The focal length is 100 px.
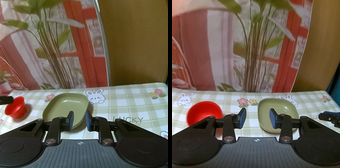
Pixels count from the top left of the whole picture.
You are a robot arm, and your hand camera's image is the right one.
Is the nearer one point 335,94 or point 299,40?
point 299,40

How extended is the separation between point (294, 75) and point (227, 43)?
1.104ft

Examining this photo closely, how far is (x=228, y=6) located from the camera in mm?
234

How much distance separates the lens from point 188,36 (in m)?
0.259

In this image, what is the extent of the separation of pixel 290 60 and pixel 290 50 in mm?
47

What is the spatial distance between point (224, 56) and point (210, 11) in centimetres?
19.1

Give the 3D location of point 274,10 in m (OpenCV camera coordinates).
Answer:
(0.063, -0.263, 0.267)

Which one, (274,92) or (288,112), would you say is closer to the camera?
(288,112)

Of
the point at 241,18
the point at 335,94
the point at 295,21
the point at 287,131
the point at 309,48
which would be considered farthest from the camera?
the point at 335,94

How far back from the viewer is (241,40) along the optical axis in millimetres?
328

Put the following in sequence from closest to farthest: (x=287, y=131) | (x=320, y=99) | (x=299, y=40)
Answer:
(x=287, y=131)
(x=299, y=40)
(x=320, y=99)

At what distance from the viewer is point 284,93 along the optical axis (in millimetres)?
485

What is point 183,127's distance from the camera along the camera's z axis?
0.770ft

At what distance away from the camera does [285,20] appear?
0.297 meters

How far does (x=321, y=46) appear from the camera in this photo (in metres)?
0.397

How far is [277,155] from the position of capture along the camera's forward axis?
0.043 meters

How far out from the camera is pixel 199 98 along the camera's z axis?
36.2 cm

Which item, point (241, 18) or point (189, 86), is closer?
point (241, 18)

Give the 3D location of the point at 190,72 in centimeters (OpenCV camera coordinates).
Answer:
(-29.9, -5.6, 36.6)

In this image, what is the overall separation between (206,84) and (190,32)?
0.259m

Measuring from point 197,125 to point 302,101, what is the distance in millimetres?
453

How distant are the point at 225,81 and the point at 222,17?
0.927 ft

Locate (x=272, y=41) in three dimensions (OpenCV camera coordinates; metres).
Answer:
(0.064, -0.163, 0.345)
